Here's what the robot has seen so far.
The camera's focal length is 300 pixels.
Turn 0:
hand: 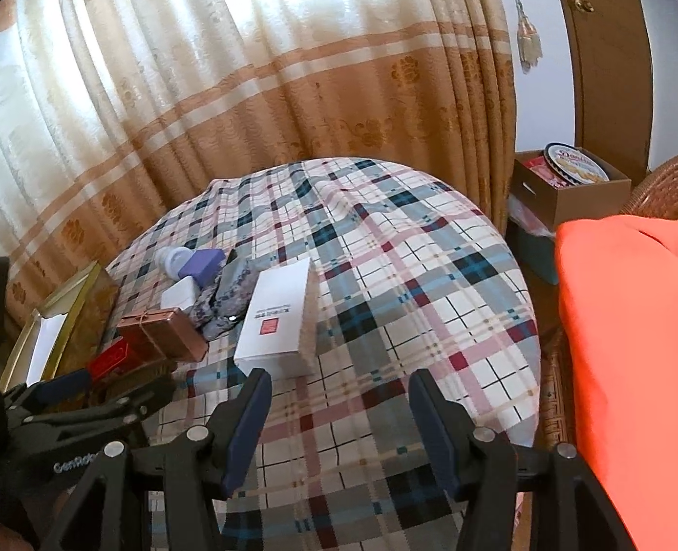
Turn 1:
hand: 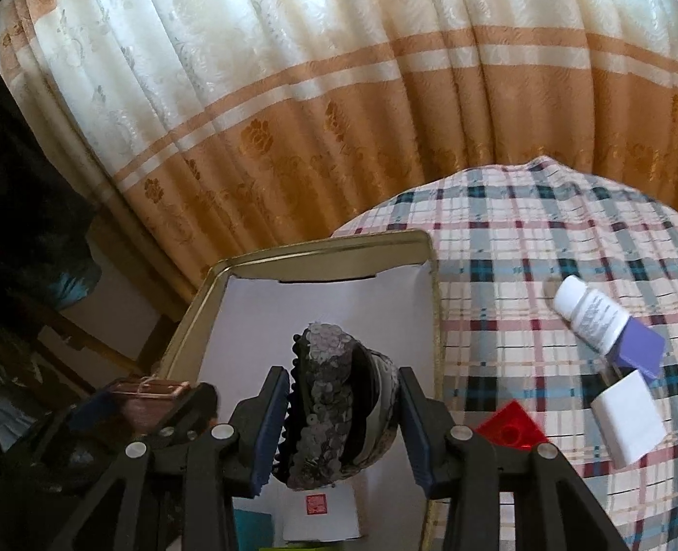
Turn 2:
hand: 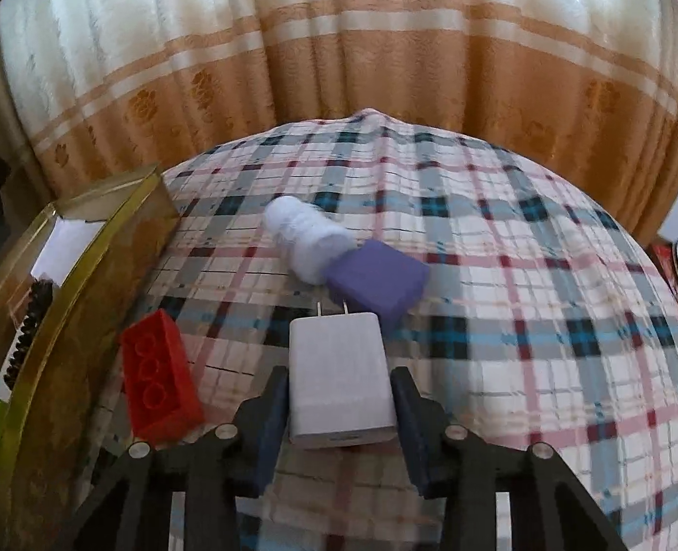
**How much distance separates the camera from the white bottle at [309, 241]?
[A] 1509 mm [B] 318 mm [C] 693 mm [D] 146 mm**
[D] 146 mm

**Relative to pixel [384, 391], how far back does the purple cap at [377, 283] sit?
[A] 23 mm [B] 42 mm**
[B] 42 mm

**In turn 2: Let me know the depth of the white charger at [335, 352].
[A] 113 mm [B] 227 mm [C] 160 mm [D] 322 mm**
[A] 113 mm

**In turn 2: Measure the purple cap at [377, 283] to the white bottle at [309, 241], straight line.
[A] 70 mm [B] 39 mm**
[B] 39 mm

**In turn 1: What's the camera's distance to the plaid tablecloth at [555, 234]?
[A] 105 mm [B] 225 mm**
[B] 225 mm

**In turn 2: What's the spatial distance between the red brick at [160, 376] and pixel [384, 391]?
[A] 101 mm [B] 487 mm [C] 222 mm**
[A] 101 mm

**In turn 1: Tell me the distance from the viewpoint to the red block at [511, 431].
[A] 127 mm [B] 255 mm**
[A] 127 mm

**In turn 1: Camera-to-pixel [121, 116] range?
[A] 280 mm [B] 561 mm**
[B] 561 mm

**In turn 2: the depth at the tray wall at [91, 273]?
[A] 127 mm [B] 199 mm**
[A] 127 mm

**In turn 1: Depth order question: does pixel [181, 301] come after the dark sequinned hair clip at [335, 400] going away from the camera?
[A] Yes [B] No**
[A] Yes

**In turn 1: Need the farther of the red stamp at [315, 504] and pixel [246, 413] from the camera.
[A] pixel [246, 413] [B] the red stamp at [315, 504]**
[B] the red stamp at [315, 504]

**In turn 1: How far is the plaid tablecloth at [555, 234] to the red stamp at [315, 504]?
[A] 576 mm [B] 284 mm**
[B] 284 mm

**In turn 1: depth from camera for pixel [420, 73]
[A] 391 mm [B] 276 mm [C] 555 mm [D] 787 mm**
[A] 391 mm

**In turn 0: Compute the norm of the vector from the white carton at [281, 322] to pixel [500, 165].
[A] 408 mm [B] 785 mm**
[B] 785 mm

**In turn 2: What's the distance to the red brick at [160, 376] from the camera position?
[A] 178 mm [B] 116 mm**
[B] 116 mm

